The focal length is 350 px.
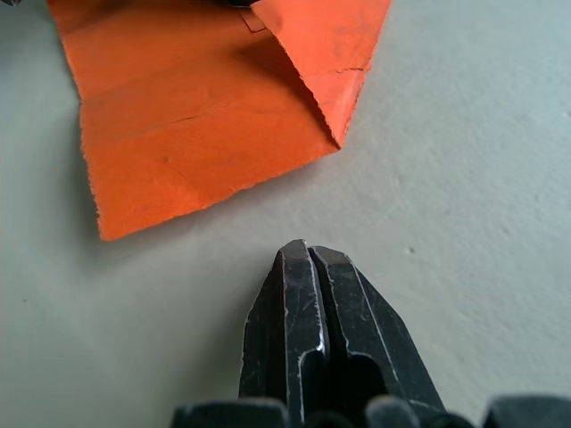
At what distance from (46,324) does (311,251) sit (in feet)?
0.291

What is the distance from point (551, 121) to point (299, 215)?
9.7 centimetres

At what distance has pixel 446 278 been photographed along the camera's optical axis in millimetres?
104

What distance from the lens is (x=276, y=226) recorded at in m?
0.114

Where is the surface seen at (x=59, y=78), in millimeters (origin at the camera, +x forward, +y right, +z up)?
(153, -100, 59)

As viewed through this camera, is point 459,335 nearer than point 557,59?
Yes

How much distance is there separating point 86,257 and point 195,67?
0.082m

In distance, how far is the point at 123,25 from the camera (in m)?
0.159

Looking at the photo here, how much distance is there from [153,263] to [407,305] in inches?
3.16

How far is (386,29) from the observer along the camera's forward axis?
14.4 cm

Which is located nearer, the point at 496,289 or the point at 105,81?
the point at 496,289

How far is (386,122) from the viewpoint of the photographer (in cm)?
12.7

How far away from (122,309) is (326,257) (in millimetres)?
68

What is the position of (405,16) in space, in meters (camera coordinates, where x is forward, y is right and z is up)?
(0.147, 0.051, 0.083)

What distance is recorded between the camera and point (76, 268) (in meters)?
0.116

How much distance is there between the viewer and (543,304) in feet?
0.322

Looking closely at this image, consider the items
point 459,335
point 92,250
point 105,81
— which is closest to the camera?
point 459,335

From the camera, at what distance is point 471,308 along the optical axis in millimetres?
100

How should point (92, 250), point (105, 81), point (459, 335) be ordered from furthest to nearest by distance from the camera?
point (105, 81) > point (92, 250) > point (459, 335)

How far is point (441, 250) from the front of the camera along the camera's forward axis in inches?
4.23

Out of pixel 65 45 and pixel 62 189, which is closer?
pixel 62 189

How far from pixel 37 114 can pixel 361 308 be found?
15.5 cm

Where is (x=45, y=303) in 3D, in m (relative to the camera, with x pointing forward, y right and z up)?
(0.113, -0.079, -0.030)
